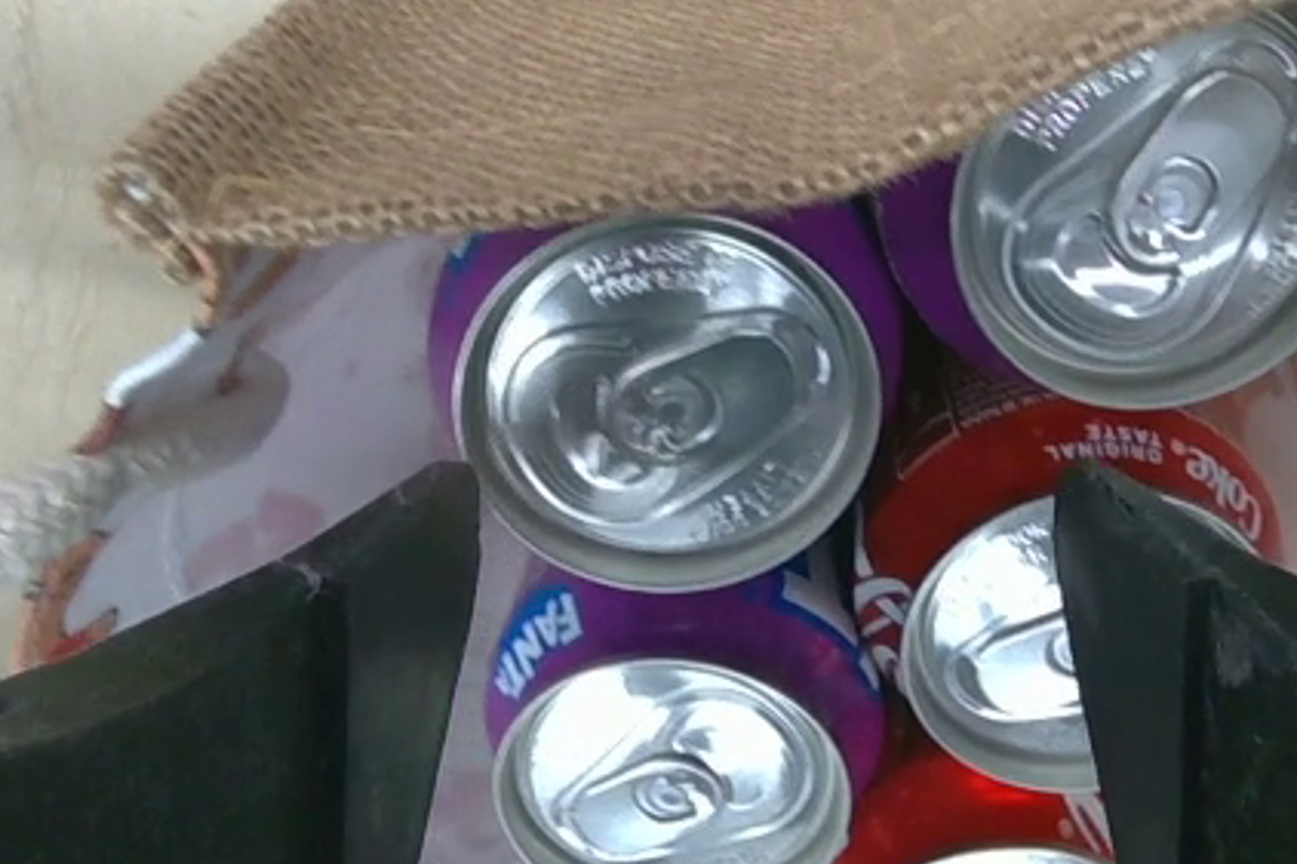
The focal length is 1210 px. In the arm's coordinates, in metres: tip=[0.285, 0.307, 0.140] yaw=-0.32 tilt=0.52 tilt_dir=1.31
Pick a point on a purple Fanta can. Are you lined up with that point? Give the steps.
Purple Fanta can: pixel (671, 401)
Where the gripper would land: (770, 460)
Error right in the image ~ -0.012 m
Error up in the image ~ 0.009 m
Image right, in the arm's axes = (cos(yaw), sin(yaw)) = (cos(-0.32), sin(-0.32)) = (0.949, -0.315)
Image up, in the arm's axes = (-sin(yaw), cos(yaw)) = (0.315, 0.949)
Move = error right * image right + error up * image up = -0.012 * (0.949, -0.315) + 0.009 * (0.315, 0.949) = (-0.009, 0.012) m
Target = tip + move = (0.285, 0.307) + (-0.009, 0.012) = (0.276, 0.319) m
Distance to move = sqrt((-0.009)**2 + 0.012**2) = 0.015 m
Lined up (within 0.02 m)? 0.015 < 0.02, so yes
